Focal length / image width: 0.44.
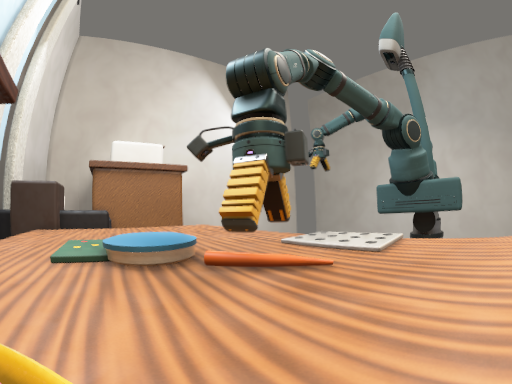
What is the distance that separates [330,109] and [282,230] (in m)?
2.305

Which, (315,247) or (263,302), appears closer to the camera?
(263,302)

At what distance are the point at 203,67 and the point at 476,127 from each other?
3.776 meters

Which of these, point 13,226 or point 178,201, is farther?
point 178,201

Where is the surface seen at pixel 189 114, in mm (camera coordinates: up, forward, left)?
(955, 2593, 819)

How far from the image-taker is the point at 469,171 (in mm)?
1957

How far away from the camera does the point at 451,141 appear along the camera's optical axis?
7.030 feet

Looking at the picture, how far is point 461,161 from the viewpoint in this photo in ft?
6.708

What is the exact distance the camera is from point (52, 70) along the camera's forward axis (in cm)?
119.9

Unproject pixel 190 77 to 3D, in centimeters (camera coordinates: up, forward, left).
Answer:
(149.9, 261.5, 85.7)

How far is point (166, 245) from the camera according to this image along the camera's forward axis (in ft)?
0.945

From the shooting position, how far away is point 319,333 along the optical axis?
4.53 inches

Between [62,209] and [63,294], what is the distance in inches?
37.27

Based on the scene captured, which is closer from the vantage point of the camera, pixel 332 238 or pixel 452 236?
pixel 332 238

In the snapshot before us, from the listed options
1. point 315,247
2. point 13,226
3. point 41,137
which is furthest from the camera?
point 41,137

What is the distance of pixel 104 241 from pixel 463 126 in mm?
3519

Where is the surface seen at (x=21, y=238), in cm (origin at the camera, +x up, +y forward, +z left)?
(-12.8, 37.2, 64.7)

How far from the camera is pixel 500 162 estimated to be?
158.3cm

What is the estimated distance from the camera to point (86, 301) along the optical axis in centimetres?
14.0

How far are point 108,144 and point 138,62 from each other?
1.100 m

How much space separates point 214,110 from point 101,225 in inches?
92.05

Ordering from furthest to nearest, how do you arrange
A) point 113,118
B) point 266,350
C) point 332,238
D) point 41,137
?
1. point 113,118
2. point 41,137
3. point 332,238
4. point 266,350

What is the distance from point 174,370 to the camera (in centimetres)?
8.1
